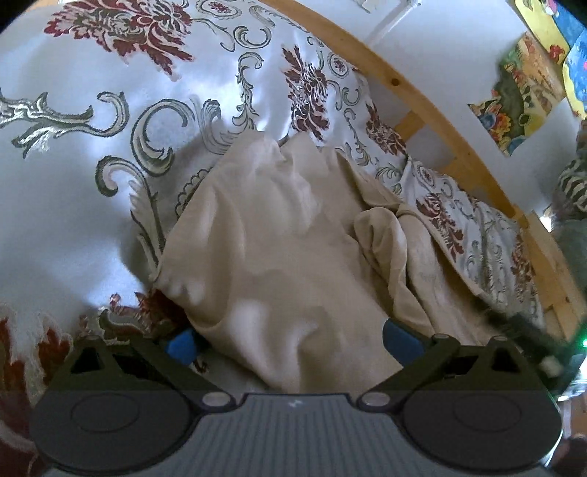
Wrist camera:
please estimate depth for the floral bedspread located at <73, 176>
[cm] 8.7 centimetres
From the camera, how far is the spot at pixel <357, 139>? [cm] 47.7 centimetres
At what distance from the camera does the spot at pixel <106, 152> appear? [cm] 10.5 centimetres
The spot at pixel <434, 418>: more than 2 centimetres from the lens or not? Yes
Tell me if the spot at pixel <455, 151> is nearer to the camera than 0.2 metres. No
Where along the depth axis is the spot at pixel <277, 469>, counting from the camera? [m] 0.038 metres
